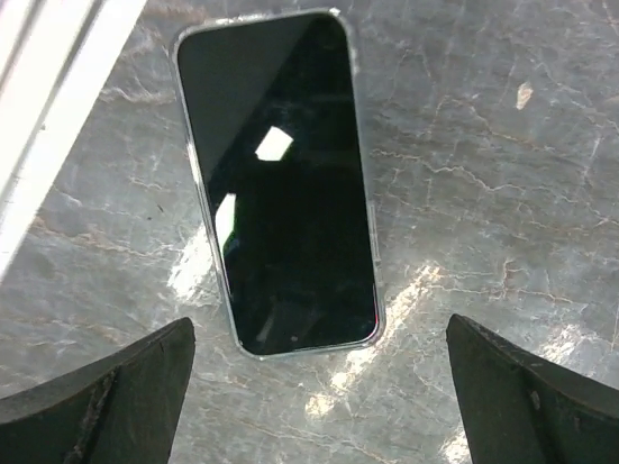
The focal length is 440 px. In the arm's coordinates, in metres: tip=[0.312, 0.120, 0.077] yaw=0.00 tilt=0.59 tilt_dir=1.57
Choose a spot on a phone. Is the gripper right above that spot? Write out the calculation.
Phone: at (278, 181)
Where the gripper would land: (322, 275)
Offset right in the image ≈ -0.019 m
Offset up in the image ≈ 0.043 m
Image right, in the arm's axes = (cos(yaw), sin(yaw)) = (cos(0.00), sin(0.00)) = (1.000, 0.000)
Image up, in the arm's axes = (-sin(yaw), cos(yaw)) = (0.000, 1.000)
Move = offset right × image right + offset up × image up = -0.019 × (1.000, 0.000) + 0.043 × (0.000, 1.000) = (-0.019, 0.043) m
Goal = tip + move = (0.312, 0.120) + (-0.019, 0.043) = (0.293, 0.163) m
Distance to move = √((-0.019)² + 0.043²) = 0.047 m
Lined up (within 0.02 m)? 0.047 ≥ 0.02, so no
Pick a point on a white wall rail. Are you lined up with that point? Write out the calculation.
White wall rail: at (27, 146)
Where the gripper would land: (322, 275)
Offset right in the image ≈ -0.133 m
Offset up in the image ≈ 0.059 m
Image right, in the arm's axes = (cos(yaw), sin(yaw)) = (cos(0.00), sin(0.00)) = (1.000, 0.000)
Image up, in the arm's axes = (-sin(yaw), cos(yaw)) = (0.000, 1.000)
Move = offset right × image right + offset up × image up = -0.133 × (1.000, 0.000) + 0.059 × (0.000, 1.000) = (-0.133, 0.059) m
Goal = tip + move = (0.312, 0.120) + (-0.133, 0.059) = (0.179, 0.179) m
Distance to move = √((-0.133)² + 0.059²) = 0.145 m
Lined up (within 0.02 m)? 0.145 ≥ 0.02, so no
